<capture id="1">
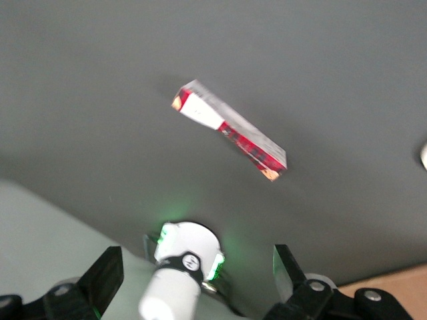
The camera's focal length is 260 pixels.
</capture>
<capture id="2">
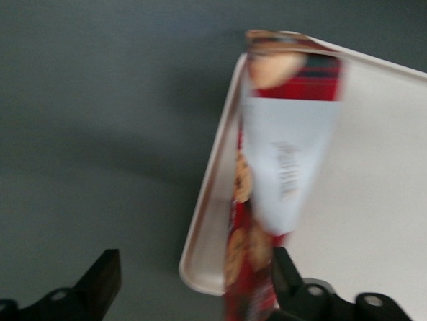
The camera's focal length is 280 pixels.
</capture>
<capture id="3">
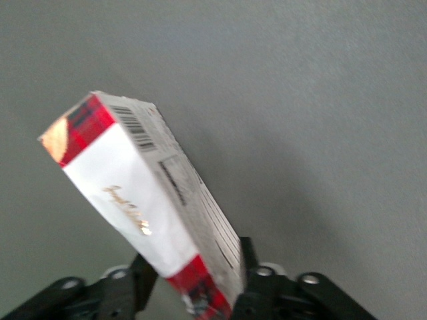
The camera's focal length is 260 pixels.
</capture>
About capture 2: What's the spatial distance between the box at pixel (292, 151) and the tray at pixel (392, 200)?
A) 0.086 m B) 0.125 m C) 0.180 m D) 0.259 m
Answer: C
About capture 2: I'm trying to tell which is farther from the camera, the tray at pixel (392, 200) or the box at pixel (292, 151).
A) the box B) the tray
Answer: B
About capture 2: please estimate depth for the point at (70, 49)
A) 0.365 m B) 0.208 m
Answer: B
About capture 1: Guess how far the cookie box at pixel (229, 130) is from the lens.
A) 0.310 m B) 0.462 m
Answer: B
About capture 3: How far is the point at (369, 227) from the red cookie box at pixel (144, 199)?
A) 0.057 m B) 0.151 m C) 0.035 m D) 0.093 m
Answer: B
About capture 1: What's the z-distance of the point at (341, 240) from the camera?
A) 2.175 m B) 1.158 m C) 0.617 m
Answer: C
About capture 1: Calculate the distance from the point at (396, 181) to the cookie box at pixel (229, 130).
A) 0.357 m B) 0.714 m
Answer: A
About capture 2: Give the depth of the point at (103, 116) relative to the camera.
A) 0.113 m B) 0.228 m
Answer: B
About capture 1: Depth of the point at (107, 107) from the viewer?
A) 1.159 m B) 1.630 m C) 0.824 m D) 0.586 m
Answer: D
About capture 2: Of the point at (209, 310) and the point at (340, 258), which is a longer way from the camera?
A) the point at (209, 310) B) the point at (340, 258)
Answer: A
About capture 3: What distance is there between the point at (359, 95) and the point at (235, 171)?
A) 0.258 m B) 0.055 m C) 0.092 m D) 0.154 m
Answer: C
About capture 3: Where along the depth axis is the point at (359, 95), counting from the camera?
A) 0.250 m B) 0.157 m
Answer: B
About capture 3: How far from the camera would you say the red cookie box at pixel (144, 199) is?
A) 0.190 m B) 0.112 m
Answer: B
